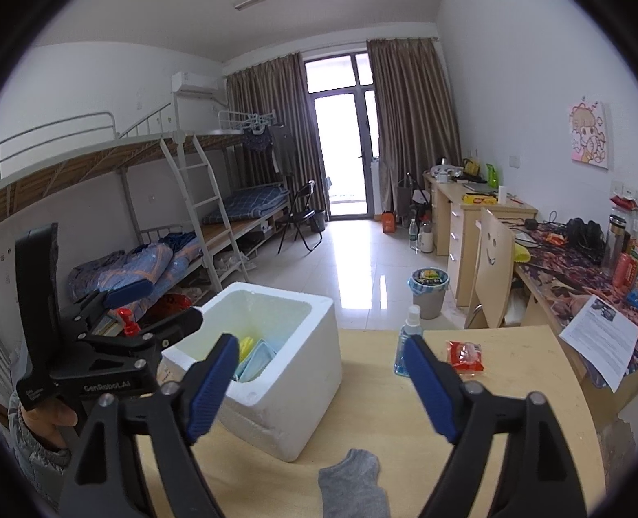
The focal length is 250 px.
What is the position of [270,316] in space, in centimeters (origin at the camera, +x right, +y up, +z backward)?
(-7.2, -8.5, -35.7)

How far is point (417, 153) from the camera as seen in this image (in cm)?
295.2

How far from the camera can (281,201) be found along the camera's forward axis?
340.3cm

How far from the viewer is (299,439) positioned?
0.809ft

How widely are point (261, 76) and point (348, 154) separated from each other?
1850 millimetres

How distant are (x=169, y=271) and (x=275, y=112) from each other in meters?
2.826

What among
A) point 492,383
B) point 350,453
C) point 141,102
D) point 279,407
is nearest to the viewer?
point 279,407

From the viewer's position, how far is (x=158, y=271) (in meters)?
1.348

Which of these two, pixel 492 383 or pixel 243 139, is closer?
pixel 492 383

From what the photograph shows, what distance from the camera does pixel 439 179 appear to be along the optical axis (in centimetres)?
216.7

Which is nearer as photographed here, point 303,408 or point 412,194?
point 303,408

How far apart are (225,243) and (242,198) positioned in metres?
1.453

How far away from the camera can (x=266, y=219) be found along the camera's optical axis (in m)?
3.175

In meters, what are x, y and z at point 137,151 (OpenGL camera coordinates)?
(-1.487, 0.903, -1.511)

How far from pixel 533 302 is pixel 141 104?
11.668 ft

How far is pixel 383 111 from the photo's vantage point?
9.391 feet

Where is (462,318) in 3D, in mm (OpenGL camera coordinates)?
(977, -393, -1463)

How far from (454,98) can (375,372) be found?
354.8 cm

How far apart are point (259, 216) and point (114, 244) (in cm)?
173.0

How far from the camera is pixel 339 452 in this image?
0.836 feet

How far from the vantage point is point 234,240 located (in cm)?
205.4

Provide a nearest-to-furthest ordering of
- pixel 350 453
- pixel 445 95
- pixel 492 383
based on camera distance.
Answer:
pixel 350 453
pixel 492 383
pixel 445 95

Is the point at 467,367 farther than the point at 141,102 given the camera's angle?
No
